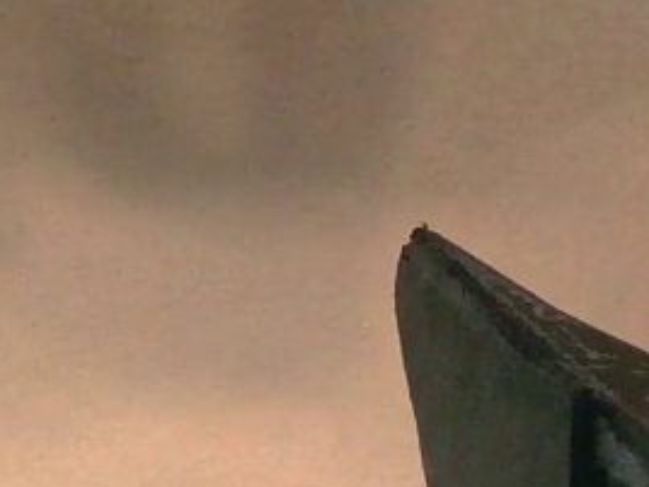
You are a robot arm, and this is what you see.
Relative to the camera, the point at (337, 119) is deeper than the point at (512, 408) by 4.4 cm.
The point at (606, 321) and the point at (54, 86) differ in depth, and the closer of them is the point at (54, 86).
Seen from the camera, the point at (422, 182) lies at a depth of 16.6 cm.
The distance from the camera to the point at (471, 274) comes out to 12.5 cm.
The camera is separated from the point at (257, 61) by 13.8 cm.
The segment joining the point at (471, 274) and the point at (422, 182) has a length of 4.3 cm.
